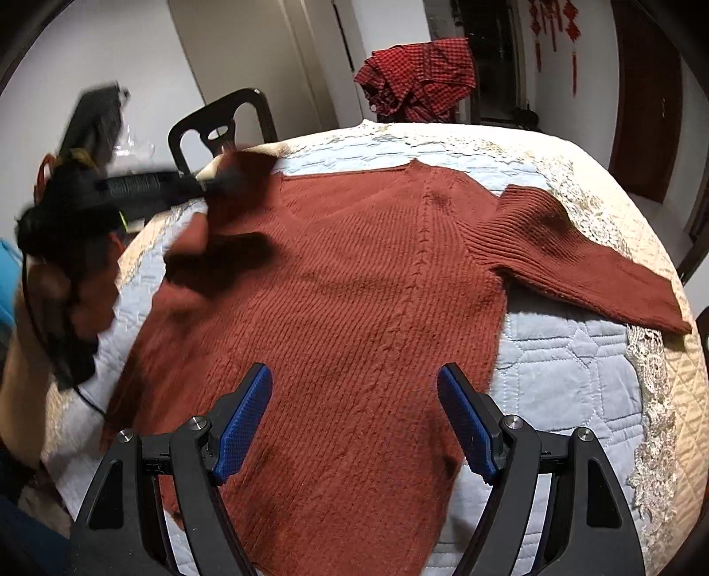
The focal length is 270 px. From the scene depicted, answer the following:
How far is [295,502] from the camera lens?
0.110 meters

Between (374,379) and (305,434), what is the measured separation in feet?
0.166

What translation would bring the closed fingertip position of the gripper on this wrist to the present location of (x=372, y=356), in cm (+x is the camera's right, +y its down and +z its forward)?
(1.0, -0.2, 2.7)

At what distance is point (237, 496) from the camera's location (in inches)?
4.51

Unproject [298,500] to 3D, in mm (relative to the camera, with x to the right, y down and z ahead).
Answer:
(-28, 106, 111)

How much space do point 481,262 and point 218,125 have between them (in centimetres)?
92.2

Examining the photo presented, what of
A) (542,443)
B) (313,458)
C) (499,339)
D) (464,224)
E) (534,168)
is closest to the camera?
(542,443)

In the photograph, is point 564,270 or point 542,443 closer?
point 542,443

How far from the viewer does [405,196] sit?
0.852 feet

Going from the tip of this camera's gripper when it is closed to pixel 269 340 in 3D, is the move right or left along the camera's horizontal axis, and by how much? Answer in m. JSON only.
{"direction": "left", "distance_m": 0.058}

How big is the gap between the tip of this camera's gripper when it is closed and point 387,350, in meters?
0.034

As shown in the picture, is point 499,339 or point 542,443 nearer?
point 542,443

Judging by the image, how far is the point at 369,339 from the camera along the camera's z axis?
16.3 centimetres

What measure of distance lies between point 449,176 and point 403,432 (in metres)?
0.257

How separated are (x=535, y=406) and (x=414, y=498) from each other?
0.275 feet

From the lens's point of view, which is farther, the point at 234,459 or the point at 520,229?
the point at 520,229

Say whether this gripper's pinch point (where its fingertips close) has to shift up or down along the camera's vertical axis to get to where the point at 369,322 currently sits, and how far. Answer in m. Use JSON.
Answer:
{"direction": "up", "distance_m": 0.021}

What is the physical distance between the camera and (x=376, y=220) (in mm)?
243

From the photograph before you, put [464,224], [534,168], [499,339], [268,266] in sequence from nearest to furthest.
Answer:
[499,339]
[464,224]
[268,266]
[534,168]

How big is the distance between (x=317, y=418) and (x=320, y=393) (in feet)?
0.052

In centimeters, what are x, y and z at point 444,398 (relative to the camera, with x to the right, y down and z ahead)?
(3.9, 4.3, 10.5)

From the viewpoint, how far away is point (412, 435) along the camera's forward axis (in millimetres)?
123

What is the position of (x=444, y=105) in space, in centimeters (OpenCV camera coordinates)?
(34.4, -71.6, 79.3)

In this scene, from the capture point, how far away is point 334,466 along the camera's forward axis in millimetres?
122

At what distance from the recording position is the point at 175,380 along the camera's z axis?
175 millimetres

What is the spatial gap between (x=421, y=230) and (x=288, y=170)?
0.283 metres

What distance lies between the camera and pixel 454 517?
3.78 inches
